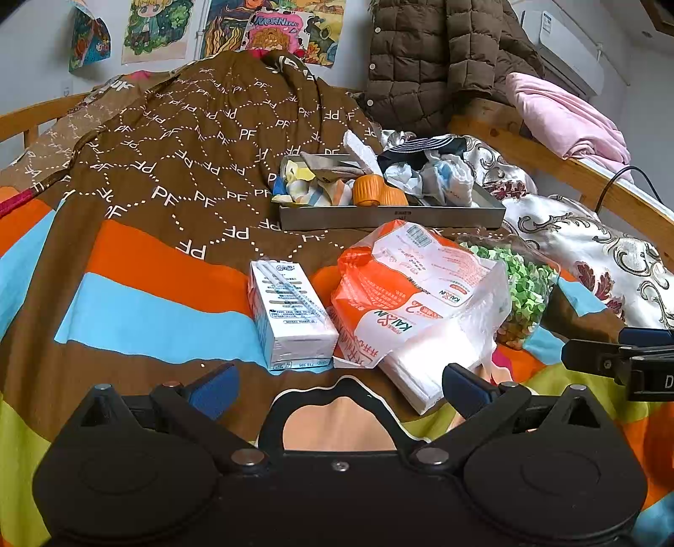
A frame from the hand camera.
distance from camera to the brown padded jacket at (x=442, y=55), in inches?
28.4in
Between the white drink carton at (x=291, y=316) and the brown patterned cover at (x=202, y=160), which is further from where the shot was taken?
the brown patterned cover
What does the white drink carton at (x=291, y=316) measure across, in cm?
5.9cm
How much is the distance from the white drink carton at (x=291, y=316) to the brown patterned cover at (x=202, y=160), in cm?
34.6cm
